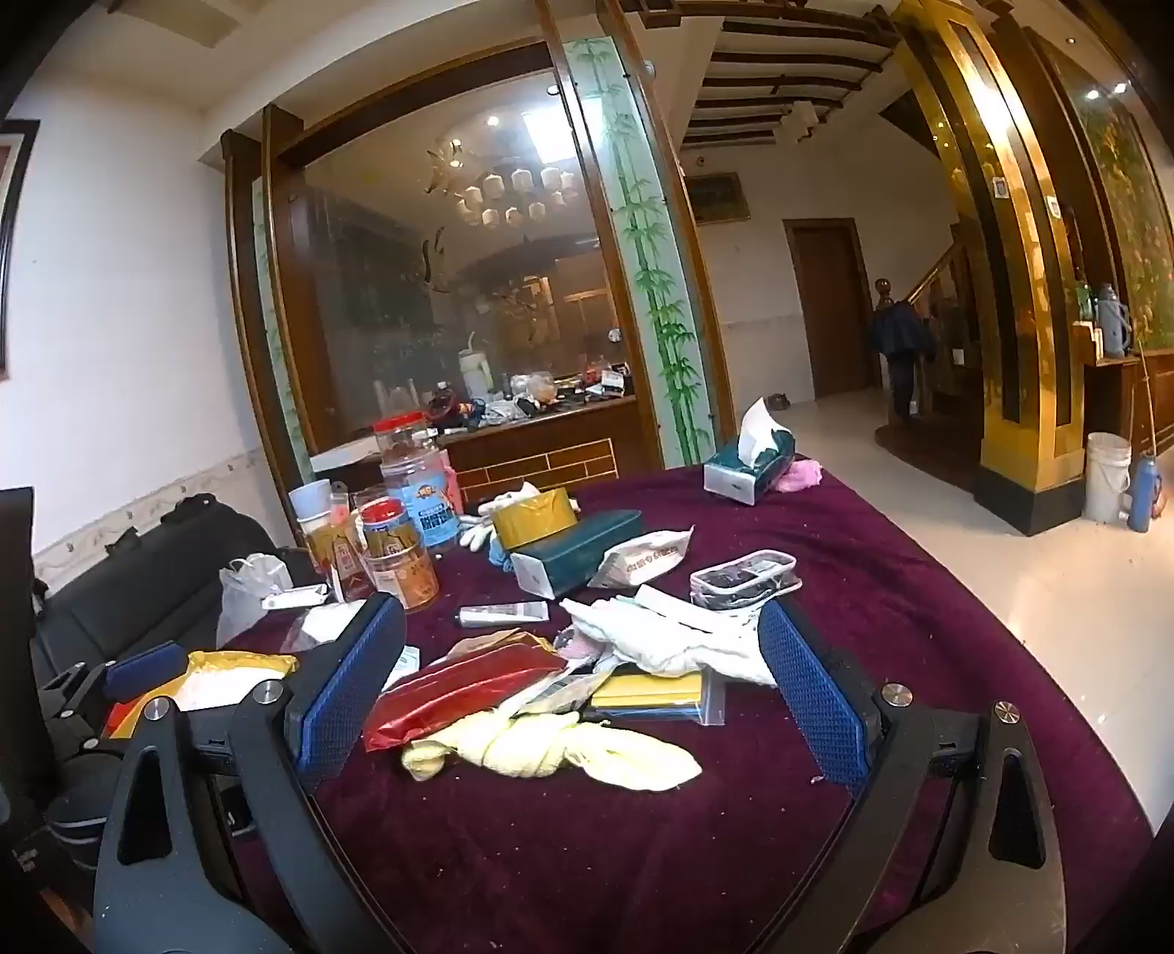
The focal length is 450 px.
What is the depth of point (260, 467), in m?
1.70
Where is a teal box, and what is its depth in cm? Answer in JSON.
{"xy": [556, 564], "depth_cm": 47.8}
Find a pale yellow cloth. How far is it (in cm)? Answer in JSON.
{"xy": [527, 746], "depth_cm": 25.8}
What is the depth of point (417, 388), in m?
1.59
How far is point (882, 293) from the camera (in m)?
2.46
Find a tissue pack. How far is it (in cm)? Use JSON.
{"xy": [731, 478], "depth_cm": 61.8}
